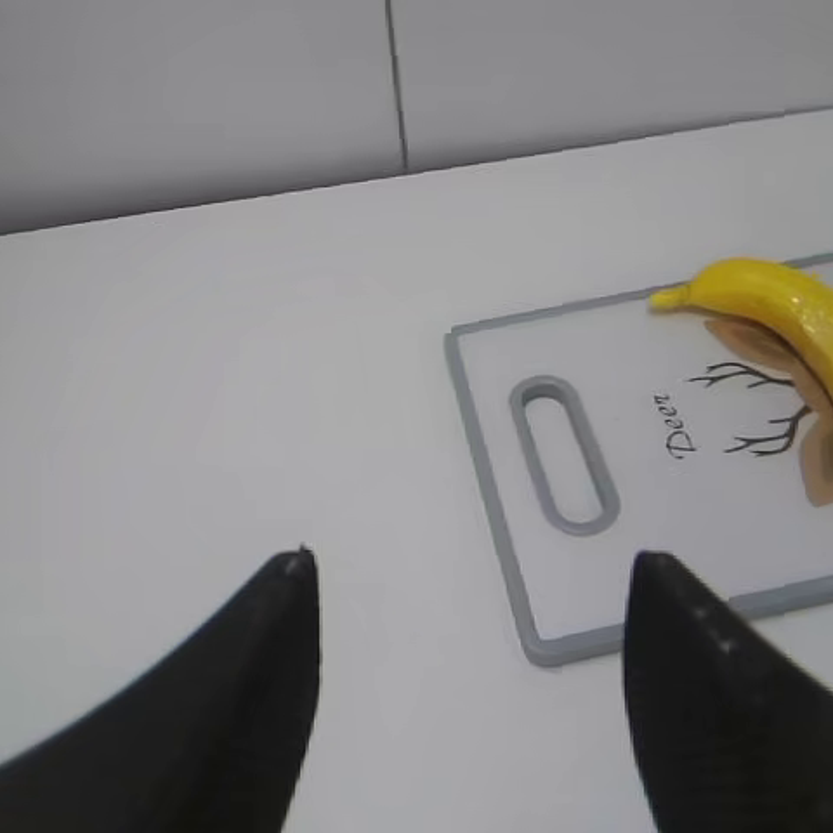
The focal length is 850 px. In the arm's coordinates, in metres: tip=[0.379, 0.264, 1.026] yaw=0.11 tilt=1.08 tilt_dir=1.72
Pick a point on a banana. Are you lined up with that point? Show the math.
Banana: at (776, 295)
Going straight down, the gripper lands: below the image
Offset right in the image ≈ 0.167 m
Offset up in the image ≈ 0.317 m
Image right, in the arm's axes = (cos(yaw), sin(yaw)) = (cos(0.11), sin(0.11)) = (0.994, 0.110)
Image up, in the arm's axes = (-sin(yaw), cos(yaw)) = (-0.110, 0.994)
Move = offset right × image right + offset up × image up = 0.167 × (0.994, 0.110) + 0.317 × (-0.110, 0.994) = (0.131, 0.333) m
Target = tip + move = (0.379, 0.264) + (0.131, 0.333) = (0.510, 0.597) m
Distance to move = √(0.131² + 0.333²) = 0.358 m
Lined up (within 0.02 m)? 0.358 ≥ 0.02, so no
